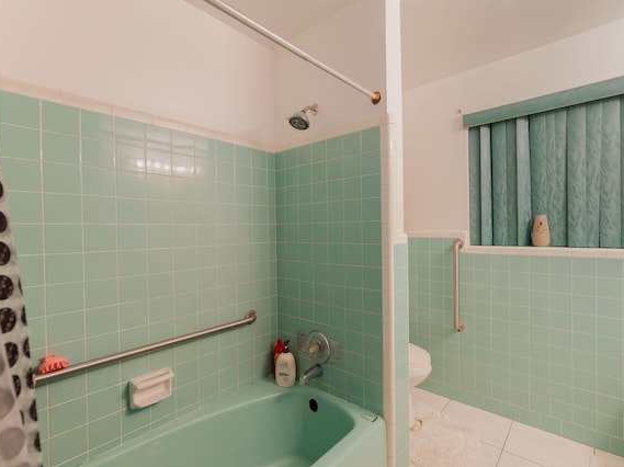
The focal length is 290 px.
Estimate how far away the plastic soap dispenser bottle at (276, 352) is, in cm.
155.2
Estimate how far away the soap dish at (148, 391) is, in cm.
113.5
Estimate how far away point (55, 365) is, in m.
0.933
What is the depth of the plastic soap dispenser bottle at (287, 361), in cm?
149.8
